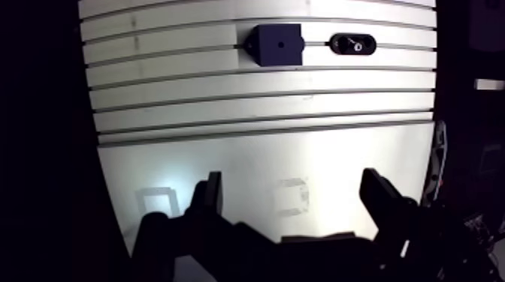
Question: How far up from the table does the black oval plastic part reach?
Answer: approximately 0.054 m

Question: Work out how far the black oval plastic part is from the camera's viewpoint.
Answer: approximately 0.528 m

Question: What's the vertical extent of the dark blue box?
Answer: approximately 0.072 m

